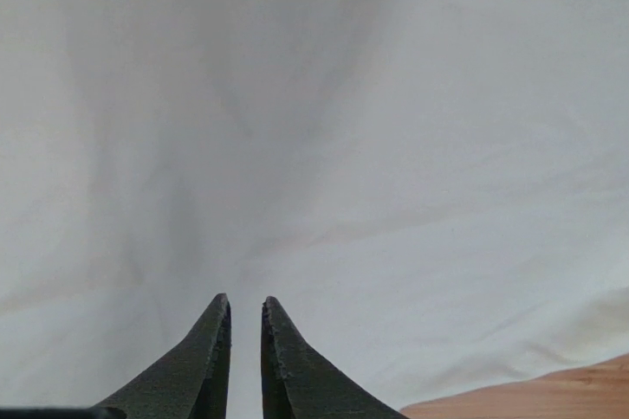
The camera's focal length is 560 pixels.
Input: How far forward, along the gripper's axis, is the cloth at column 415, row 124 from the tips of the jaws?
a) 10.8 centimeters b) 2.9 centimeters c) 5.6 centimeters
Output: a
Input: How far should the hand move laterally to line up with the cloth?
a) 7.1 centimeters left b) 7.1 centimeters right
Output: b
